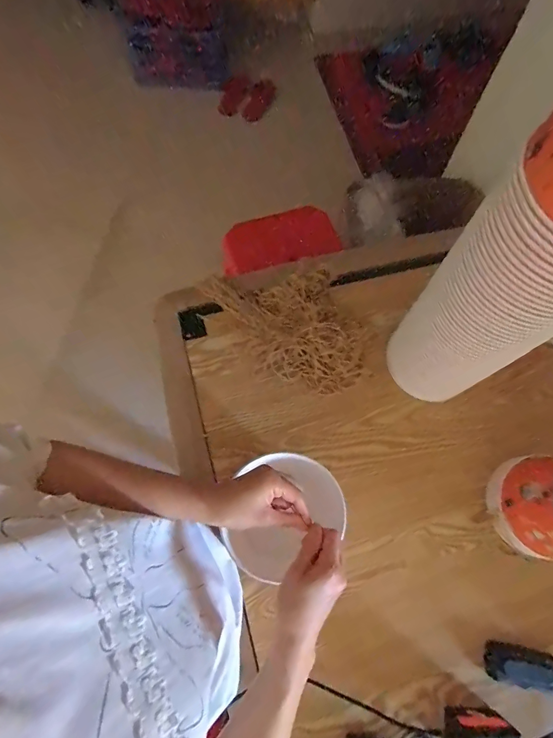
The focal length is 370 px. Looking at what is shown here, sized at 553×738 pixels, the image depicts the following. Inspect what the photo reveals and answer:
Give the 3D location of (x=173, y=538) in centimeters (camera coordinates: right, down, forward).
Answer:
(-11.3, 19.1, 40.7)

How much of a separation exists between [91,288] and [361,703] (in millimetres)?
810

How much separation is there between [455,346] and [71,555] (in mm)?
542

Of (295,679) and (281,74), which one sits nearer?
(295,679)

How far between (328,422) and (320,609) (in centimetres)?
33.6

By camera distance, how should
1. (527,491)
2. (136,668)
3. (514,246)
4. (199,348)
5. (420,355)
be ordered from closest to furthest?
1. (136,668)
2. (514,246)
3. (527,491)
4. (420,355)
5. (199,348)

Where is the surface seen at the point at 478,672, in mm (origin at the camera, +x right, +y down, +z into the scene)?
(313, 469, 510)

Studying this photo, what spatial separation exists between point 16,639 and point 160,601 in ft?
0.423

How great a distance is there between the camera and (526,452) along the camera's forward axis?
2.028 ft

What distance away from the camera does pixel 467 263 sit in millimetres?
457

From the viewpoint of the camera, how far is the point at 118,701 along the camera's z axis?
234mm

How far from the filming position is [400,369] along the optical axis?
658mm

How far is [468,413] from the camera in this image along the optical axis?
657 millimetres

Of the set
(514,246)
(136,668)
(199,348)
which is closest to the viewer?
(136,668)

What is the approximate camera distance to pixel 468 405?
662 millimetres

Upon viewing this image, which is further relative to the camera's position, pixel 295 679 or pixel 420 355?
pixel 420 355

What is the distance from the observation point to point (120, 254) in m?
0.690

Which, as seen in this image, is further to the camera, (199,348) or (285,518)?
(199,348)

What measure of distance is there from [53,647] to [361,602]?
46.7 centimetres

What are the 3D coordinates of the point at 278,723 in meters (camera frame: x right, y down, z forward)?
(0.003, 0.337, 0.321)

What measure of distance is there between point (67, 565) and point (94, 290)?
561mm

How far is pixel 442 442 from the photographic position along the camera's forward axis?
637 millimetres

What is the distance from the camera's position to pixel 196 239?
71.5cm
